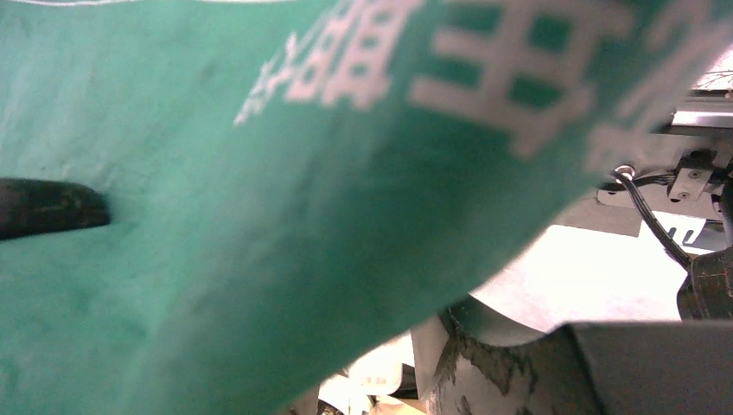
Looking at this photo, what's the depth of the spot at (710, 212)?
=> 27.0 centimeters
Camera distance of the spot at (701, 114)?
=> 23.7 centimeters
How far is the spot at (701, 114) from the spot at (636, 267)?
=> 15.8 centimeters
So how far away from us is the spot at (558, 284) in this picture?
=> 40.2 centimeters
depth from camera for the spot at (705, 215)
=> 27.3 centimeters
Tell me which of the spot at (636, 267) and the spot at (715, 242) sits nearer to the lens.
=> The spot at (715, 242)
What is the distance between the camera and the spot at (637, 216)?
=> 30.2 centimeters
